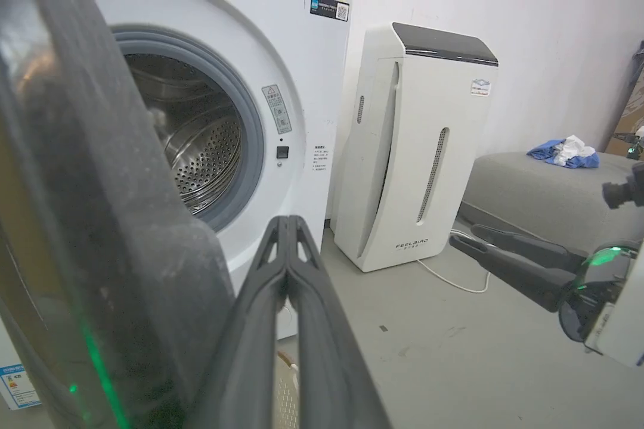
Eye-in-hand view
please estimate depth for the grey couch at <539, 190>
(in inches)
around 40.5 inches

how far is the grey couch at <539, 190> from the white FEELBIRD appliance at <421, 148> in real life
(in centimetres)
around 57.8 centimetres

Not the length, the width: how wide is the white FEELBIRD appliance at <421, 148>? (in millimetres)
around 413 millimetres

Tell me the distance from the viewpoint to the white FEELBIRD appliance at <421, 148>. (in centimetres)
around 82.7 centimetres

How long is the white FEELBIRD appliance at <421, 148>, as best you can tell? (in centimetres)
around 74.0 centimetres

